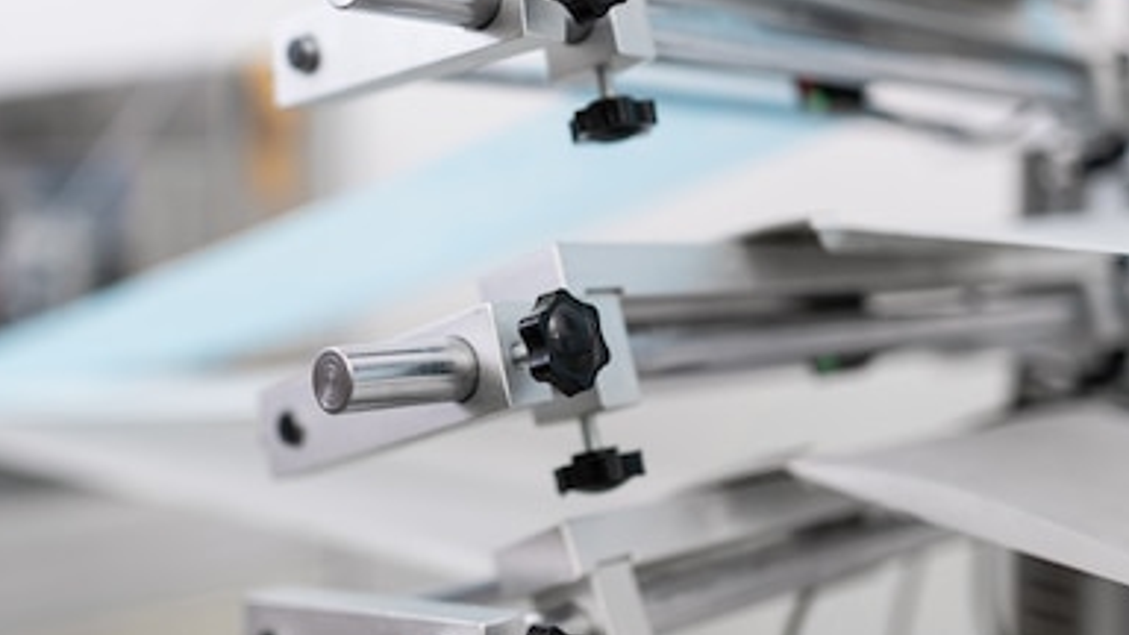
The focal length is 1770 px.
How much distance lies between point 398,227 and the metal bar at 854,336, point to point? (in mm) Format: JSON
Answer:
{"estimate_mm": 237}
Distance from camera: which is greater, point 1059,169 or the metal bar at 854,336? Format: JSON
Answer:
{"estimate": "point 1059,169"}
Of point 830,333 and point 398,227, which sits deeper in the scene? Format: JSON
Answer:
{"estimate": "point 398,227"}
How far back from the lens is point 901,274? (in mm) Format: JSON
Answer:
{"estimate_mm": 612}
